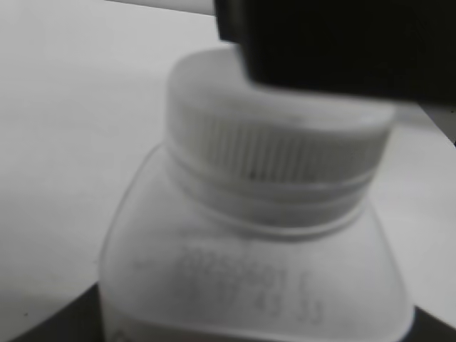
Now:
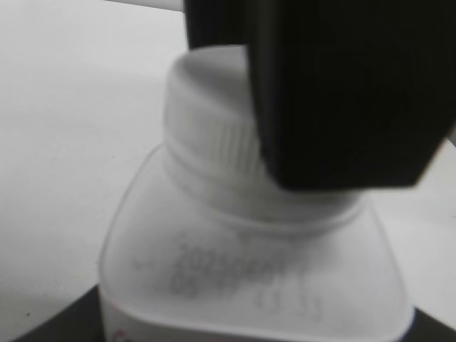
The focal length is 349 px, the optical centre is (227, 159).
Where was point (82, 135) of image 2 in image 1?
[81, 133]
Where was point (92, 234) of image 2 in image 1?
[91, 233]
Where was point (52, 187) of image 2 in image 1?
[51, 185]
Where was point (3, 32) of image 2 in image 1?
[2, 30]
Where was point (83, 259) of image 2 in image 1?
[82, 258]
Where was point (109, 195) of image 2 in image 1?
[108, 194]
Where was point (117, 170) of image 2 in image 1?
[116, 169]
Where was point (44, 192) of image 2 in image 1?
[43, 190]
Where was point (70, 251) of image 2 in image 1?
[68, 250]
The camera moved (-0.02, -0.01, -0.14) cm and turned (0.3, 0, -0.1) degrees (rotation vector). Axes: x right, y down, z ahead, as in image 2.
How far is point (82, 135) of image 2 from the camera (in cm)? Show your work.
Match in image 1: (81, 133)
Lens distortion: small
Corrected for the turn = (81, 133) rotated by (-0.3, 0, 0.1) degrees = (81, 135)
Disparity in x = 81 - 82 = -1 px, too small to triangulate
Depth: about 26.8 cm
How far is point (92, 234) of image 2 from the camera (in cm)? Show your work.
Match in image 1: (91, 233)
Lens distortion: small
Corrected for the turn = (91, 233) rotated by (-0.3, 0, 0.1) degrees = (91, 235)
Disparity in x = 91 - 92 = -1 px, too small to triangulate
Depth: about 19.2 cm
